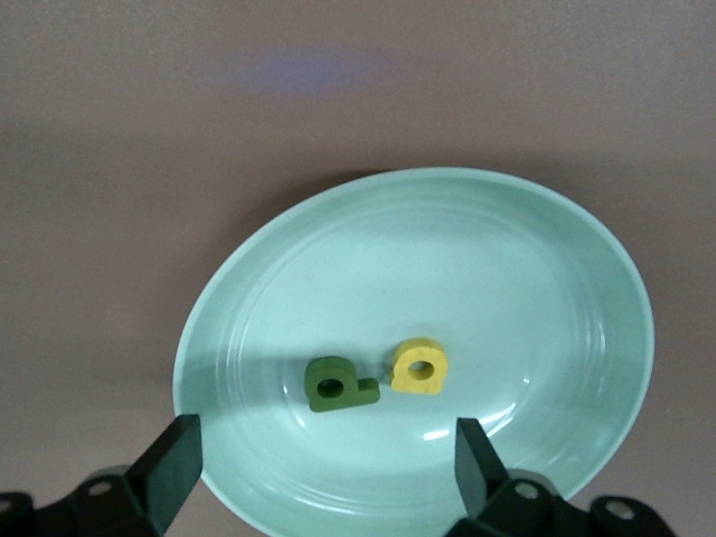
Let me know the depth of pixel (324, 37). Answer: 14.7 cm
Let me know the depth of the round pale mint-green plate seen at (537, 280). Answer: 18.4 cm
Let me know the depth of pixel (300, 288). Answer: 17.8 cm
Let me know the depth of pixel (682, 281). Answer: 19.9 cm
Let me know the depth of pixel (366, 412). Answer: 20.7 cm
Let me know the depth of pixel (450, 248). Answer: 17.7 cm
